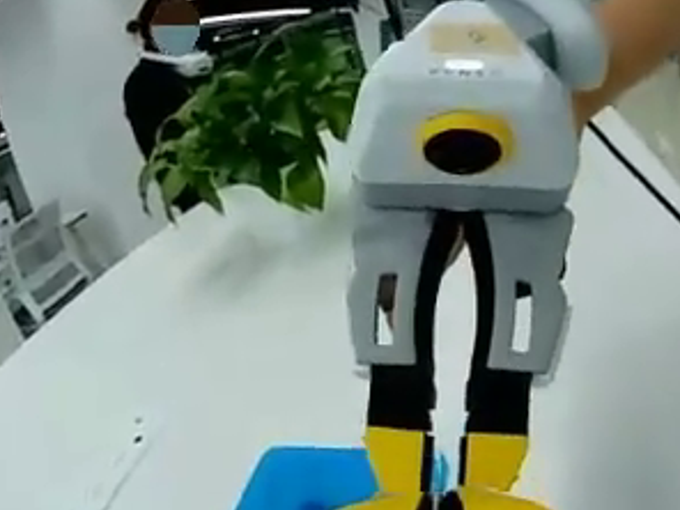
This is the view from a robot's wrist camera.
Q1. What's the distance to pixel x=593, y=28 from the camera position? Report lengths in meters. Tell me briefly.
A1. Pixel x=593, y=28 is at a depth of 0.126 m.

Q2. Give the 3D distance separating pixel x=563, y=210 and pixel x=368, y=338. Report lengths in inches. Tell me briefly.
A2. In the real scene, pixel x=563, y=210 and pixel x=368, y=338 are separated by 3.4 in, point to point.

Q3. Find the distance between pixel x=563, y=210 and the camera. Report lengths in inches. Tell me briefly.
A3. Pixel x=563, y=210 lies at roughly 6.6 in from the camera.

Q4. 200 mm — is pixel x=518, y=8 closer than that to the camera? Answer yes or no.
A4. yes

